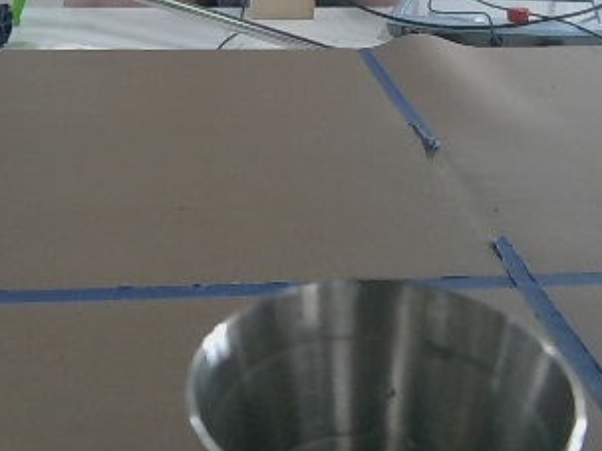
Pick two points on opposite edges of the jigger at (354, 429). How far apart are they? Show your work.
True size: about 5.8 cm
Endpoints: (193, 429), (585, 429)
Size in the image = 585 - 193 = 392 px
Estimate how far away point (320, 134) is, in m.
0.558
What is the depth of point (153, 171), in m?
0.497
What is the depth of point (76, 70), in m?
0.684
